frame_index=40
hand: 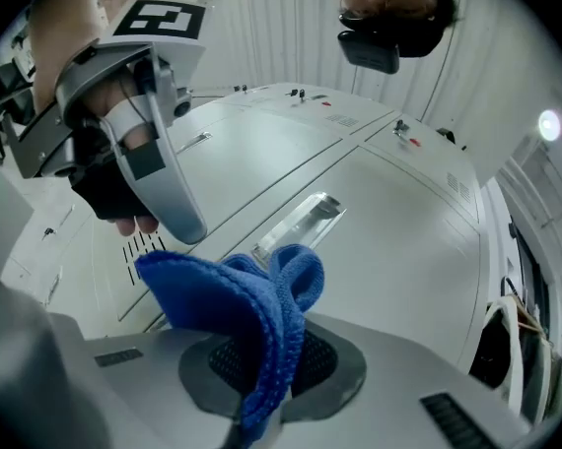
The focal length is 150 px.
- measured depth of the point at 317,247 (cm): 13.7
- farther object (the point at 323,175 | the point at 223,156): point at 223,156
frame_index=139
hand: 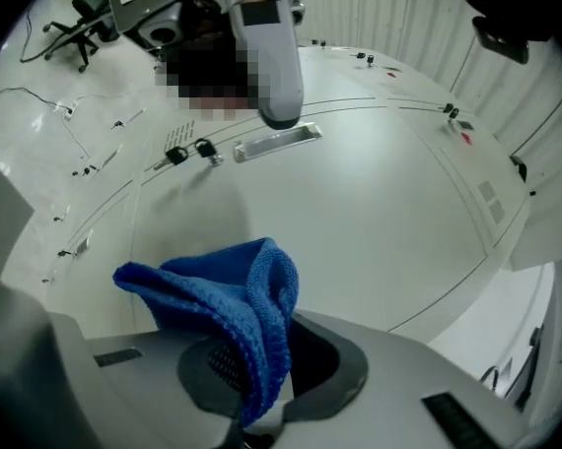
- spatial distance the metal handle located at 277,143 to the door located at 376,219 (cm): 13.6
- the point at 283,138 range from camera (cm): 17.0
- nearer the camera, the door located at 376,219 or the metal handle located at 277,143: door
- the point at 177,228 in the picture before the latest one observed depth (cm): 9.5
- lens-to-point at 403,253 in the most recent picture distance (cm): 10.6
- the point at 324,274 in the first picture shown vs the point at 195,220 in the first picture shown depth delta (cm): 2.4
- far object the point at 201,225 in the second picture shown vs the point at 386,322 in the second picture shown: point at 201,225 in the second picture shown
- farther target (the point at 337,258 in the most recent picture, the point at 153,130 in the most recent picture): point at 153,130 in the most recent picture
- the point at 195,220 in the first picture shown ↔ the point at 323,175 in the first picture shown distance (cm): 16.1
